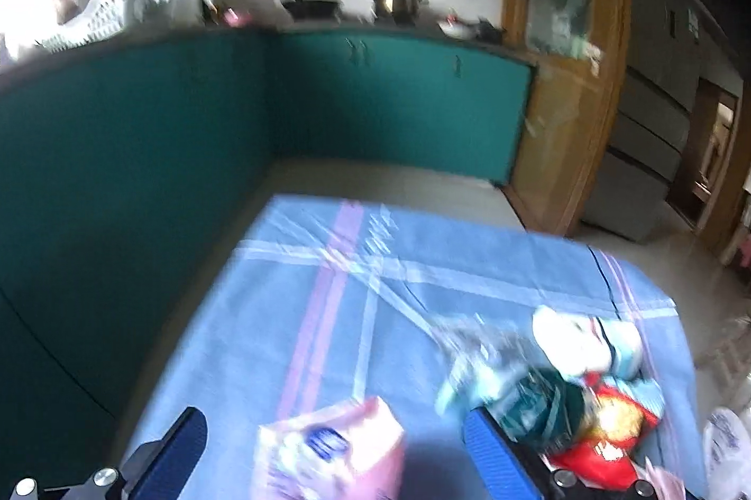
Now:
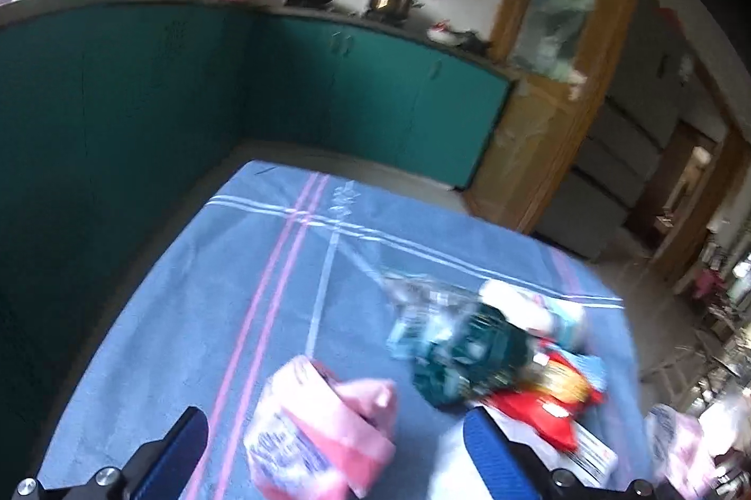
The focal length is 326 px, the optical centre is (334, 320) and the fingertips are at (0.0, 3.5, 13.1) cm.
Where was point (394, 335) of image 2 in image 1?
[443, 397]
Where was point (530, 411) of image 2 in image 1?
[587, 463]
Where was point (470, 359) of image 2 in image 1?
[523, 430]
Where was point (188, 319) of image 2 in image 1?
[228, 395]
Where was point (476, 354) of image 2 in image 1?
[530, 425]
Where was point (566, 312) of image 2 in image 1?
[623, 337]
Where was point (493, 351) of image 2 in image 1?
[548, 424]
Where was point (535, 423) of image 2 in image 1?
[593, 474]
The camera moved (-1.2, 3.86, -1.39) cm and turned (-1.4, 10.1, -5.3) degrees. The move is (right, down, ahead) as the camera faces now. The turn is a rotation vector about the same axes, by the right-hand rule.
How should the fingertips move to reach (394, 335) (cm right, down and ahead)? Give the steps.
In image 1: (443, 397)
Lens distortion: too large to triangulate
Depth by eye ≈ 21.4 cm
Right of the camera = (x - centre x) · depth / focal length = (394 - 334) · 21.4 / 326 = 3.9 cm
Down from the camera = (y - centre y) · depth / focal length = (335 - 320) · 21.4 / 326 = 1.0 cm
Offset = (right, down, depth) - fingertips = (3.9, 1.0, 21.4) - (0.0, 3.5, 13.1) = (3.9, -2.5, 8.3) cm
Would closing now pinch that exact spot? no
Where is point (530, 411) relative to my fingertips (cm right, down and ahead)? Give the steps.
In image 1: (587, 463)
Lens distortion: too large to triangulate
Depth by eye ≈ 16.0 cm
Right of the camera ≈ 11.5 cm
Down from the camera ≈ 5.3 cm
Offset = (right, down, depth) - fingertips = (11.5, 5.3, 16.0) - (0.0, 3.5, 13.1) = (11.5, 1.8, 2.9) cm
Would closing now pinch that exact spot? no
